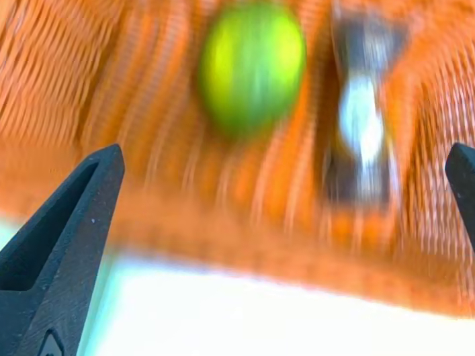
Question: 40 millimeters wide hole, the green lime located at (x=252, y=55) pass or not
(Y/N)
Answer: N

